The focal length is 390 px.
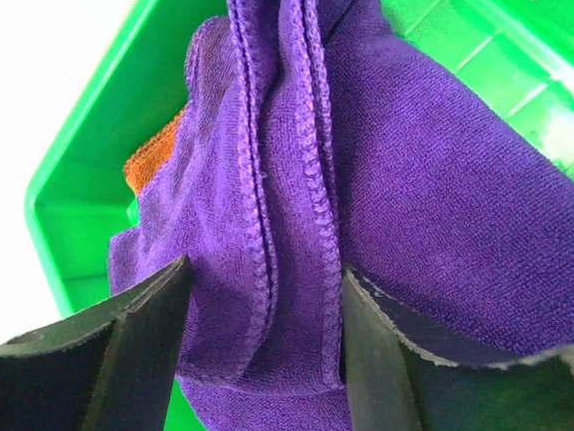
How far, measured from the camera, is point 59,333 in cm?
7.7

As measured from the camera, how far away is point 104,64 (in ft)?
0.591

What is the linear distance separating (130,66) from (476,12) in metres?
0.148

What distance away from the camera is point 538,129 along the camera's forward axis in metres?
0.140

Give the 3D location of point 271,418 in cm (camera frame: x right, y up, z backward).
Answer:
(-0.6, -8.0, -15.2)

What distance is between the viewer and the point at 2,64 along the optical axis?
0.369 m

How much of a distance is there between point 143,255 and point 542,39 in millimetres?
197

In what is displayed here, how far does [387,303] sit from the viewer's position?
0.101m

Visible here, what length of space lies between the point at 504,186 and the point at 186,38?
149mm

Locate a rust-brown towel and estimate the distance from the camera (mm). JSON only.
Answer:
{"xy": [148, 152], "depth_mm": 214}

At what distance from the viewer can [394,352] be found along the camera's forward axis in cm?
7.4

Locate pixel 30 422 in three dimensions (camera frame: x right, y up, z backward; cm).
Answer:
(-3.8, -3.1, -5.7)

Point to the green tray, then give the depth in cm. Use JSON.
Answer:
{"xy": [88, 150], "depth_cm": 20.6}

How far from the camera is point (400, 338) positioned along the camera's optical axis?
7.7cm

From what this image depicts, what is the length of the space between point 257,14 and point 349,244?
0.083m

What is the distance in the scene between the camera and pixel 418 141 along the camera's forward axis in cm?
12.9

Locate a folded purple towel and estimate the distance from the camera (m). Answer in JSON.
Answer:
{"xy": [399, 170], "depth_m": 0.131}

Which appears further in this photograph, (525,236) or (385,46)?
(385,46)

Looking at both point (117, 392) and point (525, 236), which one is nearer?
point (117, 392)

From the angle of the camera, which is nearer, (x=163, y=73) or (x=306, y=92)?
(x=306, y=92)
